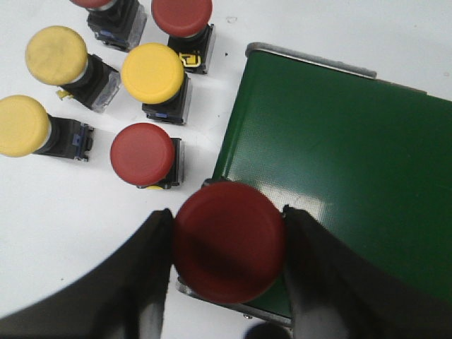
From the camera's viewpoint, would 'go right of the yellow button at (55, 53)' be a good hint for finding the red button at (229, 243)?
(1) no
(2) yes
(2)
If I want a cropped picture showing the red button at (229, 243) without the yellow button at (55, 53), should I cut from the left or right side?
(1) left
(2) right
(1)
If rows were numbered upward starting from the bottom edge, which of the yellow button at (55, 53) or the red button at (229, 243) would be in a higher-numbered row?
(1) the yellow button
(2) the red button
(1)
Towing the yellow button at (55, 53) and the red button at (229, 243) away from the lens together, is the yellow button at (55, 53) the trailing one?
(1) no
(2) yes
(1)
